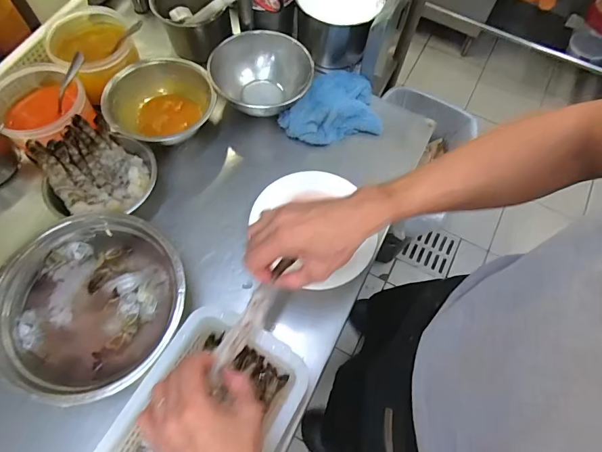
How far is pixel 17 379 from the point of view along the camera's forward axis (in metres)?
0.429

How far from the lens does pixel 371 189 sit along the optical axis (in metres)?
0.395

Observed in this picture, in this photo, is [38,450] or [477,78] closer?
[38,450]

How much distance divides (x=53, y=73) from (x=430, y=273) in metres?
1.313

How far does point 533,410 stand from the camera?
26.2 centimetres

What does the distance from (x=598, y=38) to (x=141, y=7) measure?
1.629 metres

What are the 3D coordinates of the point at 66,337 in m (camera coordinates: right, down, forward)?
(-0.300, 0.142, 0.496)

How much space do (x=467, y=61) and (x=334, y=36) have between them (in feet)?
4.887

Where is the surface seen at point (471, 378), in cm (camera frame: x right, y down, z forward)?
(14.4, 12.9, 32.8)

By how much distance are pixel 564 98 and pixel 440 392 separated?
212.0 centimetres

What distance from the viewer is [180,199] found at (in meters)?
0.627

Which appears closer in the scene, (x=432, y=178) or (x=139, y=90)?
(x=432, y=178)

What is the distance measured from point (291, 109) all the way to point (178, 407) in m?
0.486

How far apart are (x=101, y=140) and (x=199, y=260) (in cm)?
23.4

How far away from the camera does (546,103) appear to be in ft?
6.405

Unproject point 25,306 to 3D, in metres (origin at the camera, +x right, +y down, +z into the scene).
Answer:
(-0.354, 0.103, 0.498)

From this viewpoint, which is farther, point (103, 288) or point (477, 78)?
point (477, 78)

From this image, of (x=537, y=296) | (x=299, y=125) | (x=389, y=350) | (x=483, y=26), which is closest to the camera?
(x=537, y=296)

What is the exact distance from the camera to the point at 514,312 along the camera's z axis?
332 mm

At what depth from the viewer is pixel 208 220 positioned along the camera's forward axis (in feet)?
2.037

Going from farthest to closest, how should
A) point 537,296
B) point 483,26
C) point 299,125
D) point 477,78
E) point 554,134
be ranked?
point 477,78
point 483,26
point 299,125
point 554,134
point 537,296

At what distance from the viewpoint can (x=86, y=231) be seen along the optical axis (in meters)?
0.520

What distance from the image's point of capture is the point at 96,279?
511 mm
